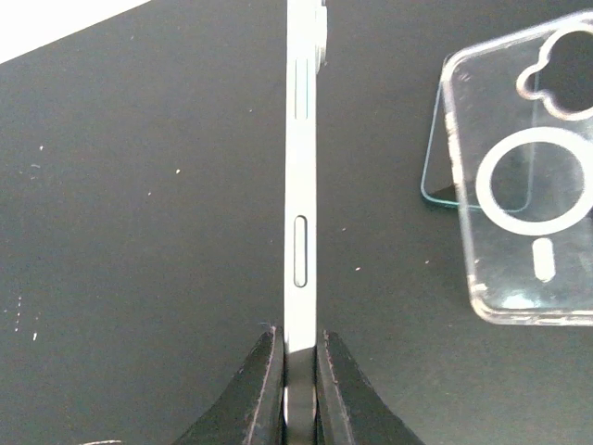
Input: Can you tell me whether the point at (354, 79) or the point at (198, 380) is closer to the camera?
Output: The point at (198, 380)
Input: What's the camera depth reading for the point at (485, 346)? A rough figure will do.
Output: 218 millimeters
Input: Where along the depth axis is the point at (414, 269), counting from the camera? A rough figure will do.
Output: 247 millimeters
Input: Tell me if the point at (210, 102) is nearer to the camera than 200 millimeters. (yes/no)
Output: No
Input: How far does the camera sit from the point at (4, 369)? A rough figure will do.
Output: 277 millimeters
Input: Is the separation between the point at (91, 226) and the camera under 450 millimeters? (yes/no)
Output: Yes
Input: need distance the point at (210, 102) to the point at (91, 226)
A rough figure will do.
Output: 161 millimeters
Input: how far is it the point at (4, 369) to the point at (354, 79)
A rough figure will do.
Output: 374 millimeters
